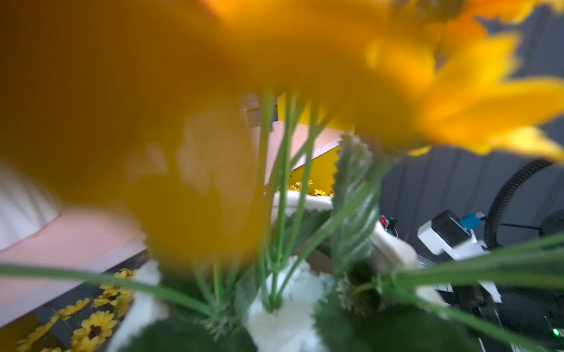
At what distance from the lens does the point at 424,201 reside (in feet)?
2.002

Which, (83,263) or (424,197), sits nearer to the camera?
(83,263)

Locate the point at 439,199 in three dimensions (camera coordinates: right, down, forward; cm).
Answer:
(46.3, 6.5, 57.9)

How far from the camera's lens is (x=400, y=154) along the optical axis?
0.199 ft

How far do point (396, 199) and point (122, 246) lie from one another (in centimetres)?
72.8

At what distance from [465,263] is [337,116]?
0.230 ft

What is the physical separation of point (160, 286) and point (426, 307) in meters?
0.073

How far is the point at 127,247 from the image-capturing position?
15.5 cm

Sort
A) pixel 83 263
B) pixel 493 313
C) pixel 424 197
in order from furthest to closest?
pixel 424 197, pixel 493 313, pixel 83 263

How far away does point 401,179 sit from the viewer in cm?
63.7

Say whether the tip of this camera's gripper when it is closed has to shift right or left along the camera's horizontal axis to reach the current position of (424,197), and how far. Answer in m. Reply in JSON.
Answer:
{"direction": "right", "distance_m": 0.437}

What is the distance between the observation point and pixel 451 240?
0.237 metres

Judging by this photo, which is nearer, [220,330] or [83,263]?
[220,330]

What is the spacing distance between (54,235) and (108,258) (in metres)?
0.064

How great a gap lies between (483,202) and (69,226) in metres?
0.784

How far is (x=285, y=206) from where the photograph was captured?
6.1 cm

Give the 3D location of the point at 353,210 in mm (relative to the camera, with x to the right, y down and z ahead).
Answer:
(26, 12, 71)

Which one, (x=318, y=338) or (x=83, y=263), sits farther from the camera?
(x=83, y=263)

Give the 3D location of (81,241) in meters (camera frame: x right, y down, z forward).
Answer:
(-0.160, 0.049, 0.157)

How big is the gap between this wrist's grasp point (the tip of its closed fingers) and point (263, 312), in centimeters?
3.1

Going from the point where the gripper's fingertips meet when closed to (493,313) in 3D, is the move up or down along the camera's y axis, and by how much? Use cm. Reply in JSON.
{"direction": "down", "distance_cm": 8.6}

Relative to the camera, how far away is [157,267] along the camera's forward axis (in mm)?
53

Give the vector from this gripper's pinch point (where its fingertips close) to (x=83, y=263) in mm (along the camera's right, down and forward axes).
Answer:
(-142, 8, 45)

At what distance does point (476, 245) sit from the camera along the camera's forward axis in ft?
0.739

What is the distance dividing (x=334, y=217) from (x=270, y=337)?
4.1cm

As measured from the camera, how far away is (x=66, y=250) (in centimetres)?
15.0

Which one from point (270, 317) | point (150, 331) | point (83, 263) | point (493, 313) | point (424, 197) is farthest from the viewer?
point (424, 197)
